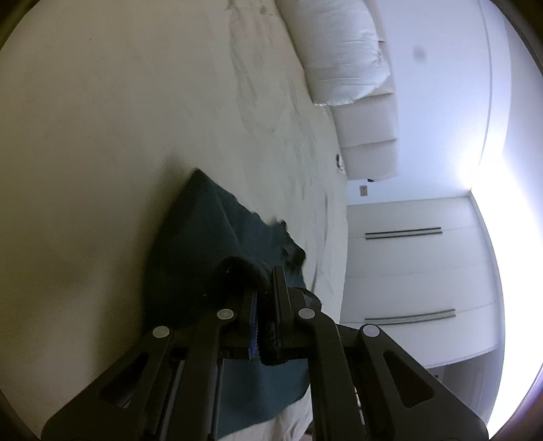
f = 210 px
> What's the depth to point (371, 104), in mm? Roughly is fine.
1277 mm or so.
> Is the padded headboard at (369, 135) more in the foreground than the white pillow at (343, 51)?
no
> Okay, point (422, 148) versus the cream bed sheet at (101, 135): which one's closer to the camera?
It's the cream bed sheet at (101, 135).
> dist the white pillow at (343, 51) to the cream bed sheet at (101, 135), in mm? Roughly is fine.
About 924 mm.
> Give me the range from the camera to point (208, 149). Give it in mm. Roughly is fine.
Approximately 210 mm.
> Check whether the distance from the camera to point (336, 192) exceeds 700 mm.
yes
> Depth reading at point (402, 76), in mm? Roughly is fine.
Depth: 1090 mm.
